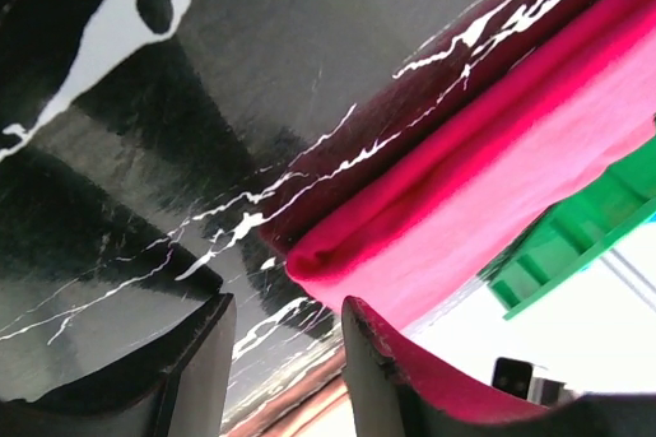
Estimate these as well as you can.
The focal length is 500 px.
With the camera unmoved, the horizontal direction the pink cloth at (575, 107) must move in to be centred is left.
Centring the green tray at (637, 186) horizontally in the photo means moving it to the left.
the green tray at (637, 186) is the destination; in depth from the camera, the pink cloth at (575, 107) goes farther
